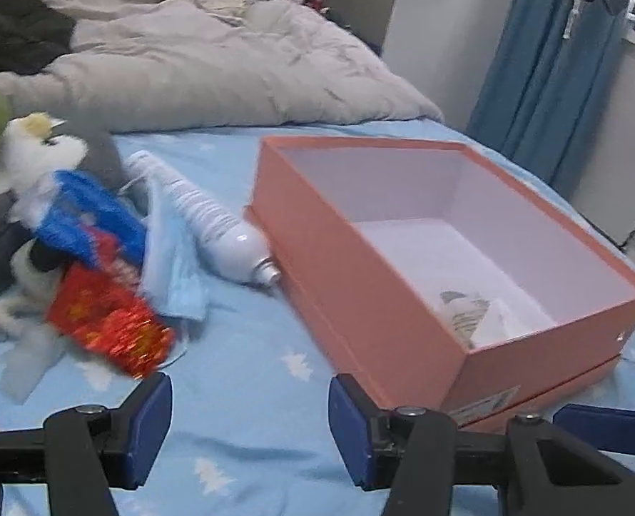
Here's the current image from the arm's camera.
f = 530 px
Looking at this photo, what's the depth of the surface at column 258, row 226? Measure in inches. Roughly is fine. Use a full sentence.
The surface at column 258, row 226 has a depth from the camera of 22 inches.

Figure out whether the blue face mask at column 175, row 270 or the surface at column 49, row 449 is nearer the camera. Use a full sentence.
In this photo, of the surface at column 49, row 449 and the blue face mask at column 175, row 270, the one closer to the camera is the surface at column 49, row 449.

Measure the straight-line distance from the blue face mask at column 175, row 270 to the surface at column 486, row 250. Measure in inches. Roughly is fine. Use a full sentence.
The direct distance between the blue face mask at column 175, row 270 and the surface at column 486, row 250 works out to 17 inches.

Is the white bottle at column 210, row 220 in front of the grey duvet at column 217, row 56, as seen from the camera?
yes

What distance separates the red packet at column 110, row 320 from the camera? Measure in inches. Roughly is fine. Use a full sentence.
The depth at the red packet at column 110, row 320 is 16 inches.

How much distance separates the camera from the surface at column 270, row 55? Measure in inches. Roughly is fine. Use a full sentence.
The surface at column 270, row 55 appears at a camera distance of 42 inches.

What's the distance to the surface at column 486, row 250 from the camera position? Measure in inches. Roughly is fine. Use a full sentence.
Measured from the camera, the surface at column 486, row 250 is 27 inches away.

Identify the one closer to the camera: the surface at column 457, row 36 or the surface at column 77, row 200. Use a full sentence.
In the comparison between the surface at column 457, row 36 and the surface at column 77, row 200, the closer to the camera is the surface at column 77, row 200.

